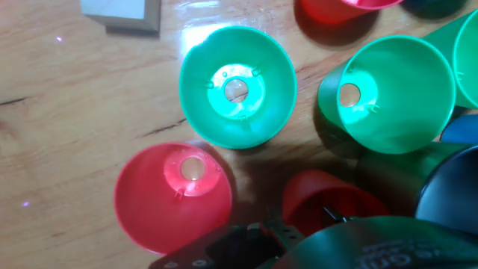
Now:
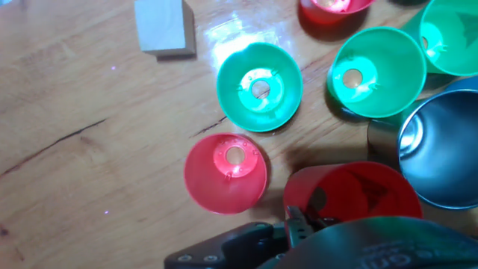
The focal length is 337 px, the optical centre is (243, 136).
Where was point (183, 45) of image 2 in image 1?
[141, 16]
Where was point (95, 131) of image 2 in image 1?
[10, 111]
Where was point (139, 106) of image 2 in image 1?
[73, 87]
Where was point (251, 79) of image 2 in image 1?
[226, 76]
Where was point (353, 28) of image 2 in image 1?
[358, 34]
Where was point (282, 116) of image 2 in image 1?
[260, 129]
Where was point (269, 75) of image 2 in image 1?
[250, 75]
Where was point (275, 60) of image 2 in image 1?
[259, 57]
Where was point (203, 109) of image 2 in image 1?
[159, 104]
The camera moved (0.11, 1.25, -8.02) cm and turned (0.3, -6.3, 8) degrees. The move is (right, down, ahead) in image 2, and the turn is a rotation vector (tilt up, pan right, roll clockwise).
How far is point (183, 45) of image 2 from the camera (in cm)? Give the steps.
In image 1: (141, 16)
Lens distortion: small
With the camera's turn undone = (141, 16) rotated by (-0.3, 6.3, -8) degrees = (165, 34)
Shift in x = 165 - 183 = -18 px
Pixels from centre = 165 - 243 = -78 px
Depth = (focal length * move right - pixels from centre * move ahead) / shift = (337 * 0.11 - (-78) * (-8.02)) / (-18) = (37.07 - 625.56) / (-18) = -588.49 / (-18) = 32.7 cm
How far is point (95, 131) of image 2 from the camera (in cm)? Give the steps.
In image 1: (10, 111)
Lens distortion: small
With the camera's turn undone = (10, 111) rotated by (-0.3, 6.3, -8) degrees = (60, 142)
Shift in x = 60 - 95 = -35 px
Pixels from centre = 60 - 243 = -183 px
Depth = (focal length * move right - pixels from centre * move ahead) / shift = (337 * 0.11 - (-183) * (-8.02)) / (-35) = (37.07 - 1467.66) / (-35) = -1430.59 / (-35) = 40.9 cm
